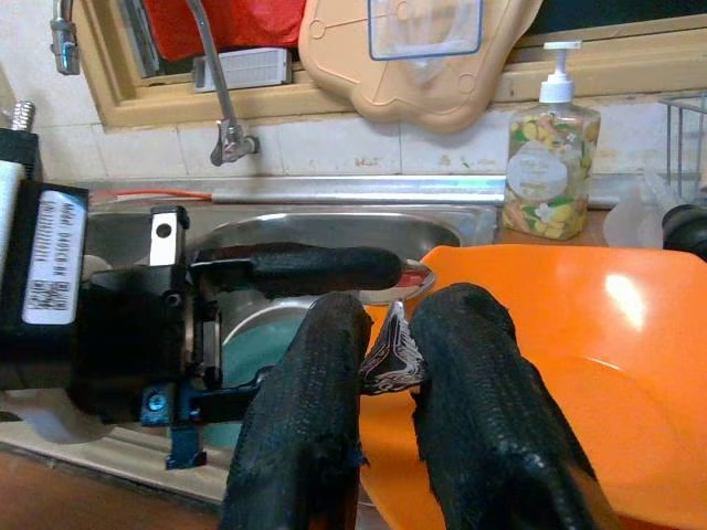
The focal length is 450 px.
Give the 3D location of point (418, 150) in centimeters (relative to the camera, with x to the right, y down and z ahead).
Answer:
(8.9, -14.7, 59.6)

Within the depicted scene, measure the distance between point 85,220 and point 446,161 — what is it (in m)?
0.521

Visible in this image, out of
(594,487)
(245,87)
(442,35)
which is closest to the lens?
(594,487)

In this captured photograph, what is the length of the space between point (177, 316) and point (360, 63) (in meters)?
0.500

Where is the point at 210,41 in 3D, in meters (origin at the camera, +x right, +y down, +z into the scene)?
(-0.192, -0.298, 0.602)

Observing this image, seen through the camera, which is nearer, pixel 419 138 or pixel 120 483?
pixel 120 483

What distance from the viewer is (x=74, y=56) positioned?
1.737ft

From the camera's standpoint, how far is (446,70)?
1.727 ft

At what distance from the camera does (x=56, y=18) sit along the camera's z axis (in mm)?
499

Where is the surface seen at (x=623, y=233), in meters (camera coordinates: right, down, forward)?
(0.245, -0.024, 0.398)

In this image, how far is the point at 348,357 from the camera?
2.97 inches

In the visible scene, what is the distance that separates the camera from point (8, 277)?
0.108 metres

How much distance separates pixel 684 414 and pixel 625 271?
0.085 m

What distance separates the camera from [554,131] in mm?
411

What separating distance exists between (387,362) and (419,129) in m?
0.532

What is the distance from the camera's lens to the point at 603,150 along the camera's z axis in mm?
510

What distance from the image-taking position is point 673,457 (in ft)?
0.688

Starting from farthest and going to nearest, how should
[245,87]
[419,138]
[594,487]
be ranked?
[245,87] → [419,138] → [594,487]

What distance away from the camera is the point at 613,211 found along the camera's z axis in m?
0.440

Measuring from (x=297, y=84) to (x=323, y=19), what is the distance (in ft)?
0.341

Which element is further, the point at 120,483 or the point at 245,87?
the point at 245,87

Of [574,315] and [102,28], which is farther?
[102,28]

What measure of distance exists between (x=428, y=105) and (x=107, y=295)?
0.480 m
